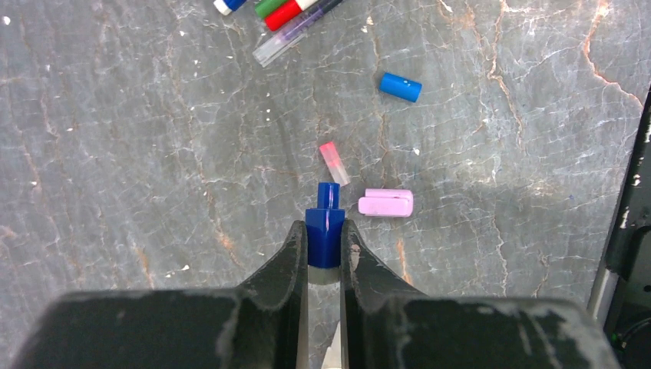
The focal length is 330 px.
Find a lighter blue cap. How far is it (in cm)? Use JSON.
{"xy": [400, 88], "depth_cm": 25.5}
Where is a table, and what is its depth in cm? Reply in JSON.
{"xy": [114, 154], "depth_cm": 32.4}
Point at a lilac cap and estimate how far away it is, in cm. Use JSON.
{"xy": [385, 203], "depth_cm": 27.4}
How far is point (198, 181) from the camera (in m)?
0.316
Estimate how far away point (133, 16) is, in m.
0.290
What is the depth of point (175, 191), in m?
0.323
